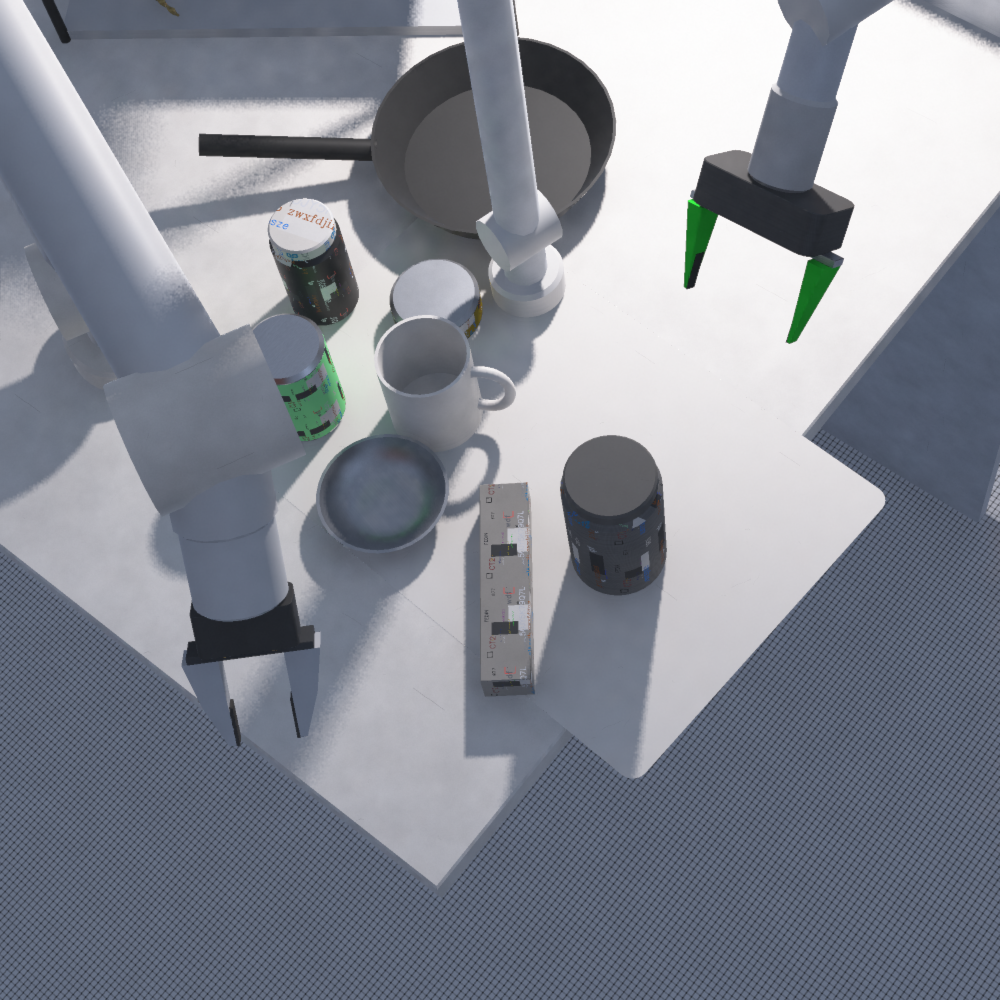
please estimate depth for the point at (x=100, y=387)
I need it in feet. ~5.6 ft
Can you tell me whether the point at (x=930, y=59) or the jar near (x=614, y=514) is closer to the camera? The jar near (x=614, y=514)
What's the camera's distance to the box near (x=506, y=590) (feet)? ~5.1 ft
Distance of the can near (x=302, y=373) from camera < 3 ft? No
